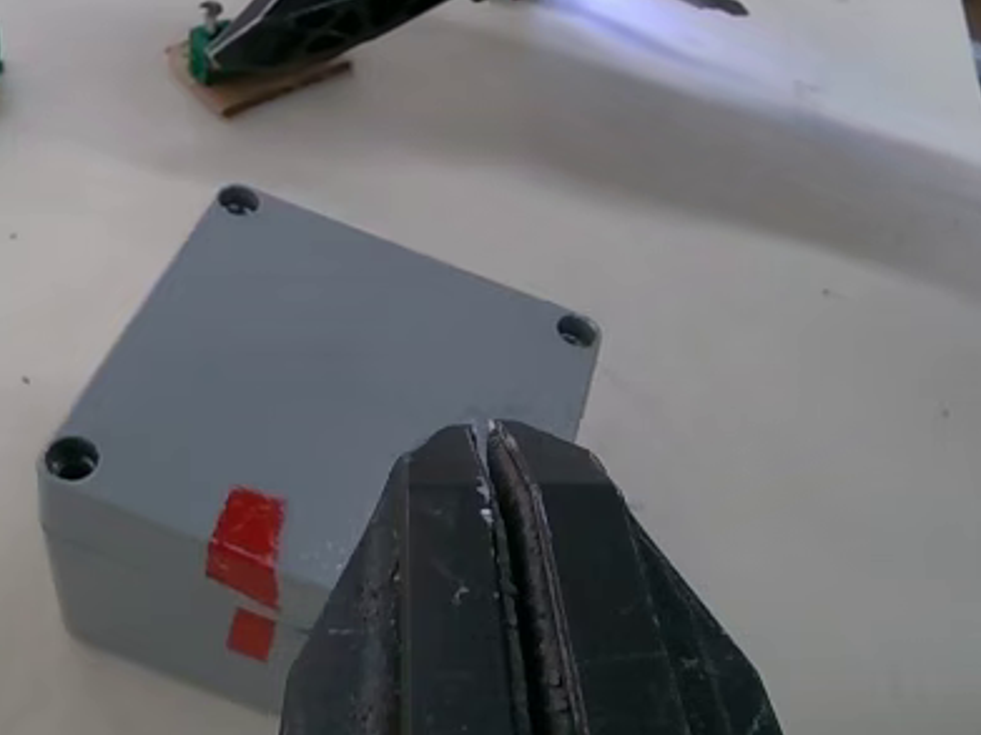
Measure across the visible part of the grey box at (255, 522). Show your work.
Actual span ≈ 8.9 cm
Edges: (158, 669), (431, 260)
Span in pixels = √((431 - 158)² + (669 - 260)²) = 492 px
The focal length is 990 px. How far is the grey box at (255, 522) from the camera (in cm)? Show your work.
Depth = focal length · actual span / span in pixels = 990 · 8.9 / 492 = 17.9 cm
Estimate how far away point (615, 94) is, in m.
0.336
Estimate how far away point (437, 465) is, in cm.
8.1
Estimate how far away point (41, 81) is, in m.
0.277
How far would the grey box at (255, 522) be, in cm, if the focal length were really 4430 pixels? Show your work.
Depth = focal length · actual span / span in pixels = 4430 · 8.9 / 492 = 80.1 cm
